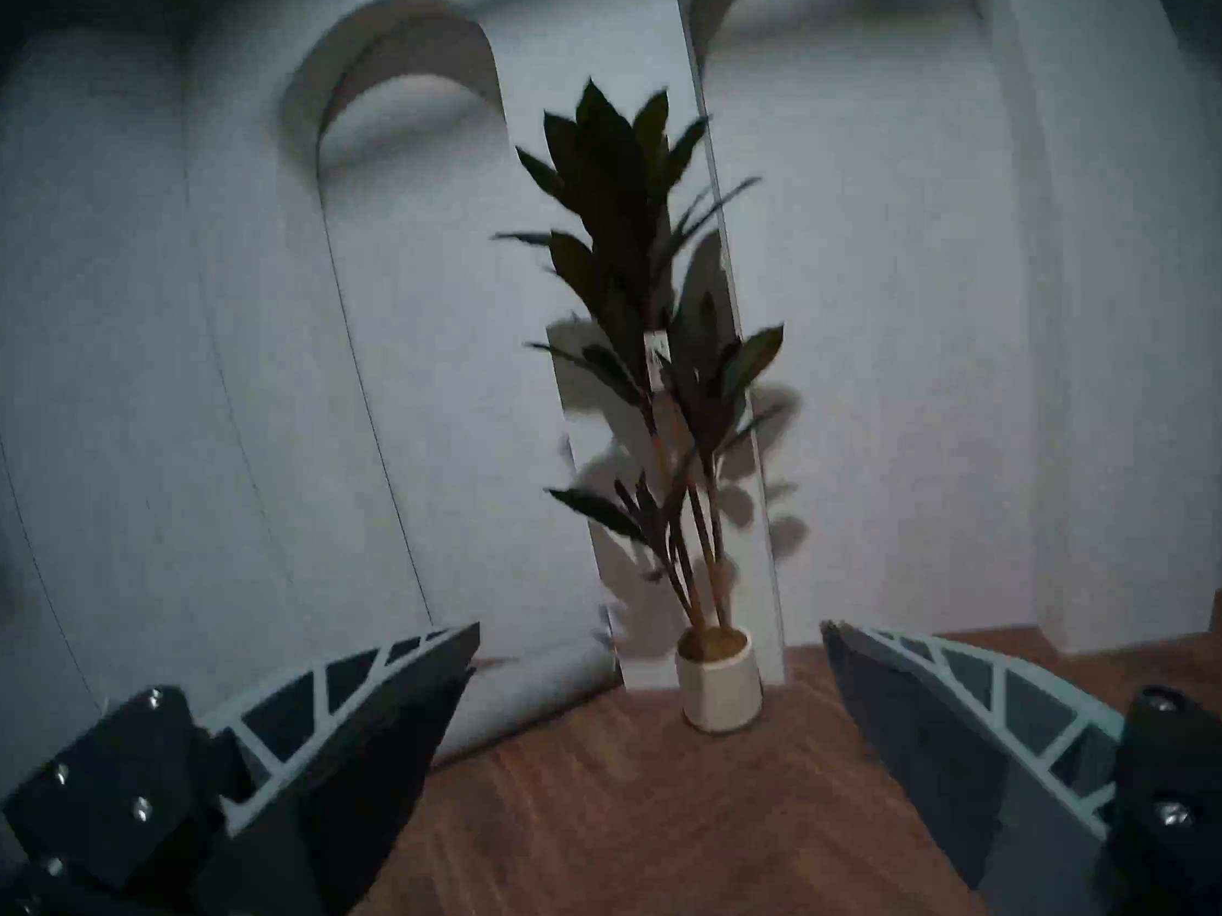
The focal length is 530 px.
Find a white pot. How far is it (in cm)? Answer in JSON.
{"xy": [719, 691], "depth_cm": 134.1}
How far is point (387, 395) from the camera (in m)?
1.731
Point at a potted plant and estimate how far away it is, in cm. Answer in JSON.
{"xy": [666, 357], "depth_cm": 120.5}
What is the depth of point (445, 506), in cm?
180.1
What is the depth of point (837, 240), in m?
1.378
